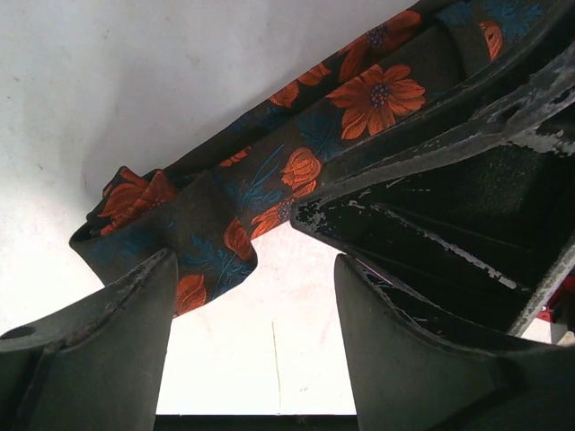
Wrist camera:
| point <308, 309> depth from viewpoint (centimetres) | 23.2 |
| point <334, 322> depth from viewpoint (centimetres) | 24.2 |
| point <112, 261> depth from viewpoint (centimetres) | 14.6 |
